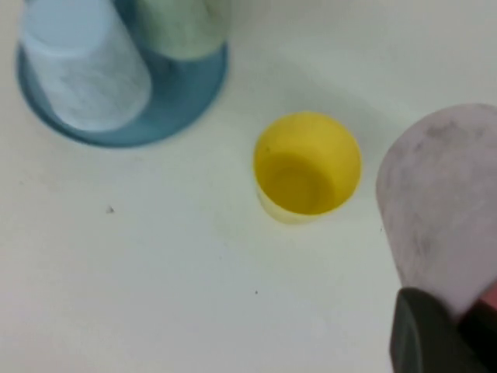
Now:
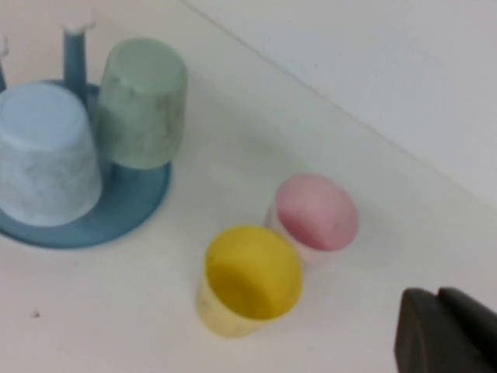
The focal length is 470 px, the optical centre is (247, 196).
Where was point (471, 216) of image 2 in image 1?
out of view
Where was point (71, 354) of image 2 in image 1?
[146, 245]
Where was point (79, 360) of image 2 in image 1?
[154, 250]
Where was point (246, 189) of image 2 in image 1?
[311, 66]
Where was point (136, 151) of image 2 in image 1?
[178, 40]
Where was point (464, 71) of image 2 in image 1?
out of view
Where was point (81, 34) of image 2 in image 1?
out of view
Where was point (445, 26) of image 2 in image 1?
out of view
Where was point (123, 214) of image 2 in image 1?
[181, 107]
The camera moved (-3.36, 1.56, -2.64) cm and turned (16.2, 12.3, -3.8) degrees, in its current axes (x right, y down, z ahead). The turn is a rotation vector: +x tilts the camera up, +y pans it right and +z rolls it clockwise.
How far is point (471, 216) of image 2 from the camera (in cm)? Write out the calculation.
Same point in image 1: out of view, so can't triangulate
Depth by eye ≈ 56.9 cm
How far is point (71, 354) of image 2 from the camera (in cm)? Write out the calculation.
Same point in image 1: (146, 245)
Lens distortion: small
Corrected for the turn = (146, 245) rotated by (-16.2, -12.3, 3.8) degrees = (12, 386)
Disparity in x = 12 - 71 = -59 px
Pixels from centre = 12 - 247 = -235 px
Depth = (focal length × move right - pixels from centre × move ahead) / disparity = (470 × (-3.36) - (-235) × (-2.64)) / (-59) = (-1579.2 - 620.4) / (-59) = -2199.6 / (-59) = 37.3 cm
